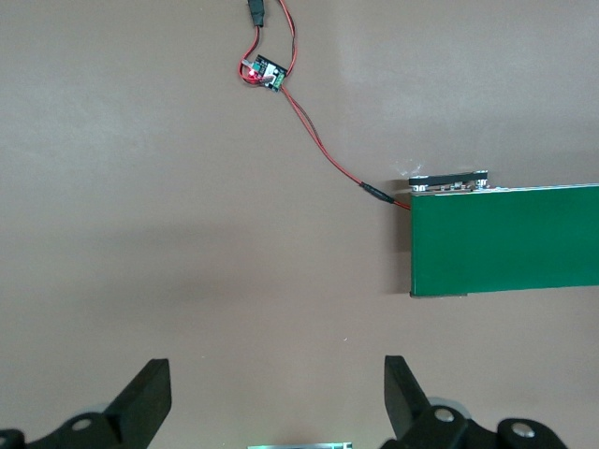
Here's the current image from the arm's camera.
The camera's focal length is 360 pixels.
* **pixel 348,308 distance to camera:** 61 cm.
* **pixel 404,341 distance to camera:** 62 cm.
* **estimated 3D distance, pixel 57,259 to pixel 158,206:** 20 cm.
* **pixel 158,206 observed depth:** 58 cm.
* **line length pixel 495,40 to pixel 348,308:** 47 cm.
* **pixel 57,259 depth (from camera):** 60 cm.
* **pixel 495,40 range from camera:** 53 cm.
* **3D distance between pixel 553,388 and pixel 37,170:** 95 cm.
